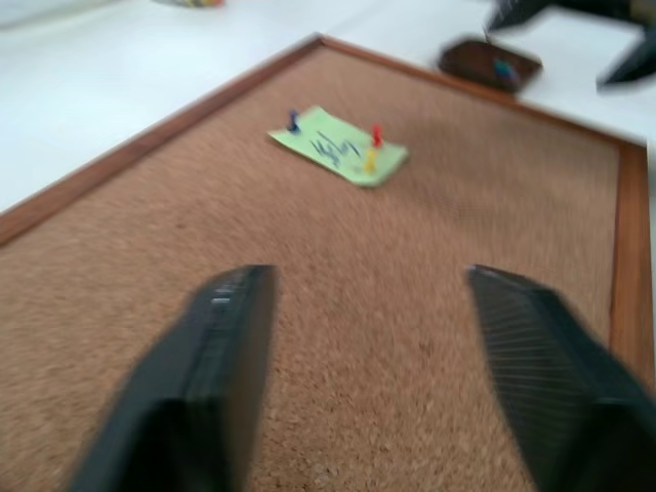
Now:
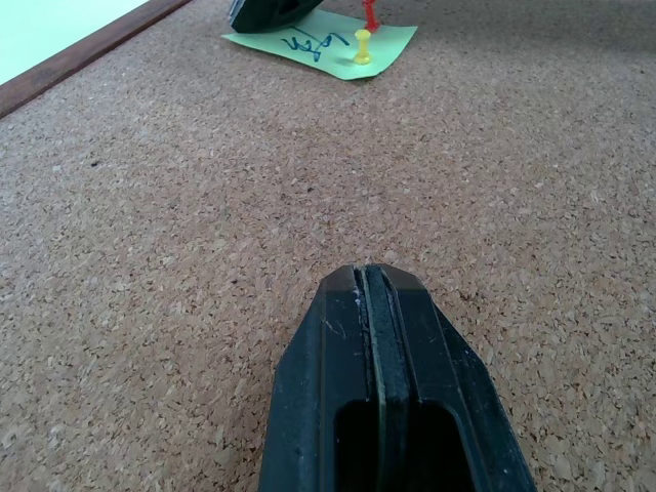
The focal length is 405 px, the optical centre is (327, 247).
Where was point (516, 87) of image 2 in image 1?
[470, 205]
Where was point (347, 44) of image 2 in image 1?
[358, 154]
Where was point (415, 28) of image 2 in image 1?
[406, 148]
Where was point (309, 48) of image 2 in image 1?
[330, 153]
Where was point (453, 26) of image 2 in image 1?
[433, 149]
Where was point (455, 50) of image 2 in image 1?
[433, 170]
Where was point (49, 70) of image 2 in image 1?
[139, 144]
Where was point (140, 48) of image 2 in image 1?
[205, 134]
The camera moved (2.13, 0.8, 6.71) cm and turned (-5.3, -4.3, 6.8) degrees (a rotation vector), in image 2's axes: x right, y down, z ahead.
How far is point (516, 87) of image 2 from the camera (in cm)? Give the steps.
Match in image 1: (470, 205)
Lens distortion: small
Without the rotation = (470, 205) rotated by (5.3, 4.3, -6.8) degrees = (499, 145)
Parallax in y = 145 - 87 = 58 px
Pixels from centre = 145 - 247 = -102 px
Depth = (focal length * move down - pixels from centre * move ahead) / parallax = (405 * 0.8 - (-102) * 6.71) / 58 = (324 - (-684.42)) / 58 = 1008.42 / 58 = 17.4 cm
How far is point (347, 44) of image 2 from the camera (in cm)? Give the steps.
Match in image 1: (358, 154)
Lens distortion: small
Without the rotation = (358, 154) rotated by (5.3, 4.3, -6.8) degrees = (376, 108)
Parallax in y = 108 - 44 = 64 px
Pixels from centre = 108 - 247 = -139 px
Depth = (focal length * move down - pixels from centre * move ahead) / parallax = (405 * 0.8 - (-139) * 6.71) / 64 = (324 - (-932.69)) / 64 = 1256.69 / 64 = 19.6 cm
